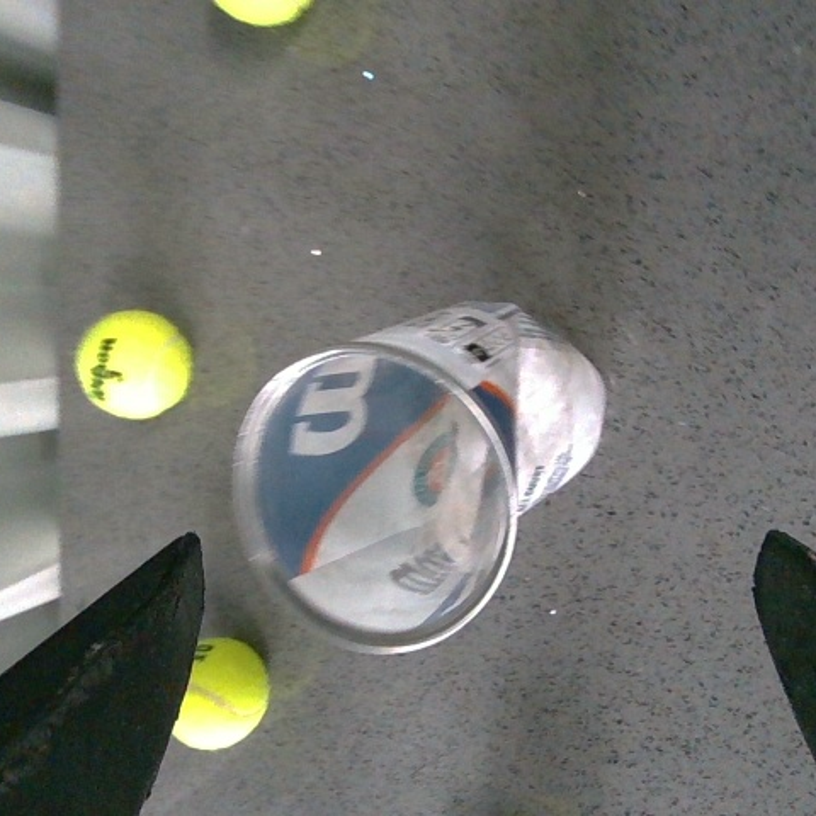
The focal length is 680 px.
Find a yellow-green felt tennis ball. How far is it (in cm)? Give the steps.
Position in the image: (131, 364)
Edge pixels: (75, 365), (191, 365)
Apparent span = 191 − 75 = 116 px
True span ≈ 6.8 cm
Depth = focal length × true span ÷ apparent span = 680 × 6.8 ÷ 116 = 39.9 cm
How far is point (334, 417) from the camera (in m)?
0.197
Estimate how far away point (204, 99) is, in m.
0.422
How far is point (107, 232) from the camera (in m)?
0.474
